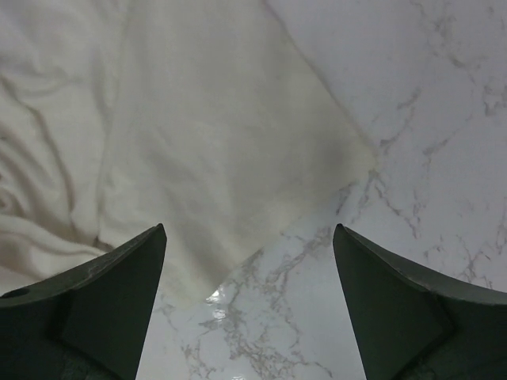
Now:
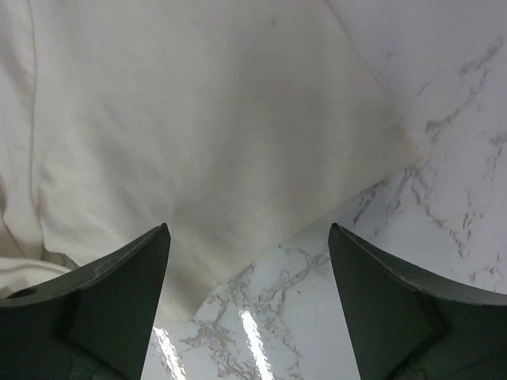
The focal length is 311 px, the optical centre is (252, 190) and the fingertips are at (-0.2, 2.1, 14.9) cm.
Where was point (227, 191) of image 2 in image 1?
[244, 191]
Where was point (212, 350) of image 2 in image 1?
[226, 332]
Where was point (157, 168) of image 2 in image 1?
[193, 173]
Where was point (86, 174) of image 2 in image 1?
[140, 179]
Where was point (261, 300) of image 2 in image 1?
[267, 281]
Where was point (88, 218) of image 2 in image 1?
[136, 214]
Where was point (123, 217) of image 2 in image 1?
[165, 211]
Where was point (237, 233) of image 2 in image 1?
[249, 224]
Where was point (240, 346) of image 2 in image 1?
[250, 326]
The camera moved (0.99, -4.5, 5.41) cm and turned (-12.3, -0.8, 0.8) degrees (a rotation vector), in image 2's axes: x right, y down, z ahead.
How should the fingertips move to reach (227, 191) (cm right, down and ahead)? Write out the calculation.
Match in image 1: (244, 191)
Lens distortion: small
Corrected for the turn = (244, 191) rotated by (12.3, 0.8, -0.8) degrees = (248, 123)
Disparity in y = 123 − 191 = -68 px
Pixels from centre = 123 − 190 = -67 px
Depth = (focal length × move down − pixels from centre × move ahead) / disparity = (311 × (-4.5) − (-67) × 5.41) / (-68) = (-1399.5 − (-362.47)) / (-68) = -1037.03 / (-68) = 15.3 cm
Right of the camera = (x − centre x) × depth / focal length = (227 − 252) × 15.3 / 311 = -1.2 cm
Down from the camera = (y − centre y) × depth / focal length = (191 − 190) × 15.3 / 311 = 0.0 cm
From the fingertips = (right, down, depth) − fingertips = (-1.2, 0.0, 15.3) − (-0.2, 2.1, 14.9) = (-1.0, -2.1, 0.4) cm
If I closed now, would that point be between the fingertips? no
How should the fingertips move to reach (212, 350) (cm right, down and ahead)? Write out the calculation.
Match in image 1: (226, 332)
Lens distortion: small
Corrected for the turn = (226, 332) rotated by (12.3, 0.8, -0.8) degrees = (233, 258)
Disparity in y = 258 − 350 = -92 px
Pixels from centre = 258 − 190 = 68 px
Depth = (focal length × move down − pixels from centre × move ahead) / disparity = (311 × (-4.5) − 68 × 5.41) / (-92) = (-1399.5 − 367.88) / (-92) = -1767.38 / (-92) = 19.2 cm
Right of the camera = (x − centre x) × depth / focal length = (212 − 252) × 19.2 / 311 = -2.5 cm
Down from the camera = (y − centre y) × depth / focal length = (350 − 190) × 19.2 / 311 = 9.9 cm
From the fingertips = (right, down, depth) − fingertips = (-2.5, 9.9, 19.2) − (-0.2, 2.1, 14.9) = (-2.3, 7.8, 4.3) cm
If I closed now, would that point be between the fingertips? no
